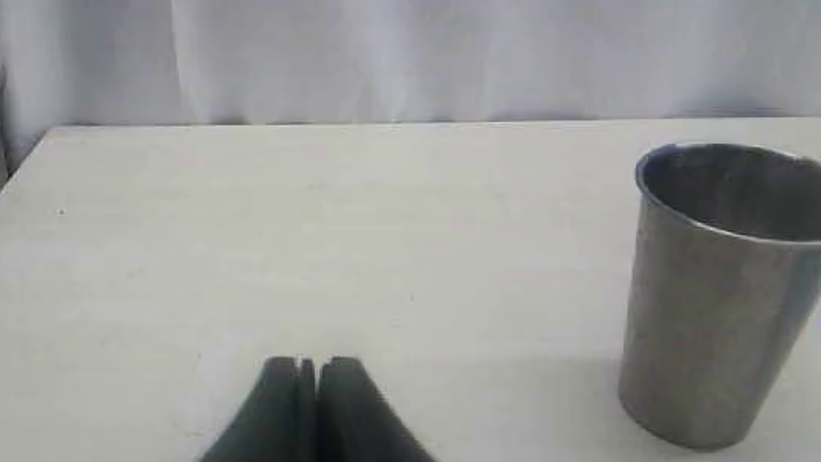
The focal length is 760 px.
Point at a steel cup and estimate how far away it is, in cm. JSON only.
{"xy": [713, 297], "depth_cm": 30.4}
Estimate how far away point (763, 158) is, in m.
0.339
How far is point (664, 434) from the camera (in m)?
0.353
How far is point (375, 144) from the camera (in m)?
0.621
